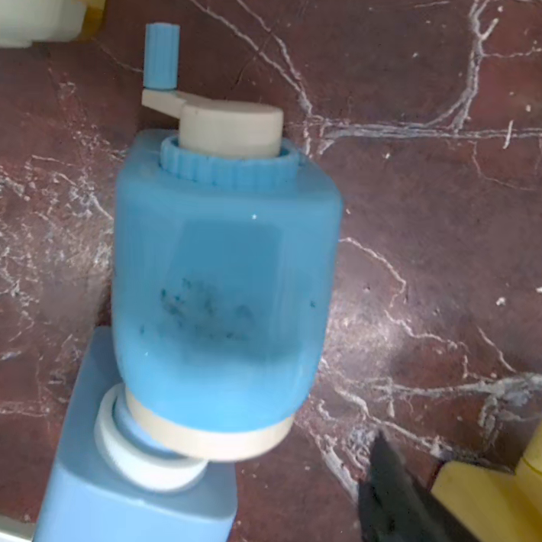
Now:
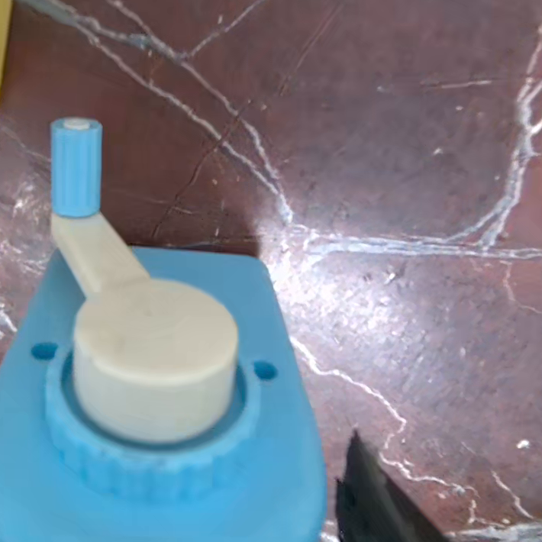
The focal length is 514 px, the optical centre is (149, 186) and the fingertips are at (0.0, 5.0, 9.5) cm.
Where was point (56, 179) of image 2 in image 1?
[147, 63]
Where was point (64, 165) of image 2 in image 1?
[154, 51]
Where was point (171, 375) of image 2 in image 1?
[246, 114]
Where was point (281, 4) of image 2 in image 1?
out of view
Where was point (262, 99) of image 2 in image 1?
[287, 19]
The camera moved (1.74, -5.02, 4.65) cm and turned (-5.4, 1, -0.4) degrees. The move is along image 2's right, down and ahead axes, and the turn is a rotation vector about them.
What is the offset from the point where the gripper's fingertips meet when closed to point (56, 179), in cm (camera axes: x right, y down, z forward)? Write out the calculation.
Match in image 1: (147, 63)
Lens distortion: small
With the camera's turn undone = (147, 63) rotated by (5.4, -1, 0.4) degrees = (139, 10)
Shift in y = 10 - 179 = -169 px
Pixels from centre = 10 - 186 = -176 px
Depth = (focal length · move down - pixels from centre · move ahead) / shift = (514 · (-5.02) - (-176) · 4.65) / (-169) = (-2580.28 - (-818.4)) / (-169) = -1761.88 / (-169) = 10.4 cm
Right of the camera = (x - centre x) · depth / focal length = (56 - 149) · 10.4 / 514 = -1.9 cm
Down from the camera = (y - centre y) · depth / focal length = (179 - 186) · 10.4 / 514 = -0.1 cm
From the fingertips = (right, down, depth) - fingertips = (-1.9, -0.1, 10.4) - (0.0, 5.0, 9.5) = (-1.9, -5.1, 0.9) cm
Between the fingers? no
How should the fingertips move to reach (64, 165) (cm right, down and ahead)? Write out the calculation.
Match in image 1: (154, 51)
Lens distortion: small
With the camera's turn undone = (154, 51) rotated by (5.4, -1, 0.4) degrees = (146, -2)
Shift in y = -2 - 165 = -167 px
Pixels from centre = -2 - 186 = -188 px
Depth = (focal length · move down - pixels from centre · move ahead) / shift = (514 · (-5.02) - (-188) · 4.65) / (-167) = (-2580.28 - (-874.2)) / (-167) = -1706.08 / (-167) = 10.2 cm
Right of the camera = (x - centre x) · depth / focal length = (64 - 149) · 10.2 / 514 = -1.7 cm
Down from the camera = (y - centre y) · depth / focal length = (165 - 186) · 10.2 / 514 = -0.4 cm
From the fingertips = (right, down, depth) - fingertips = (-1.7, -0.4, 10.2) - (0.0, 5.0, 9.5) = (-1.7, -5.4, 0.7) cm
Between the fingers? no
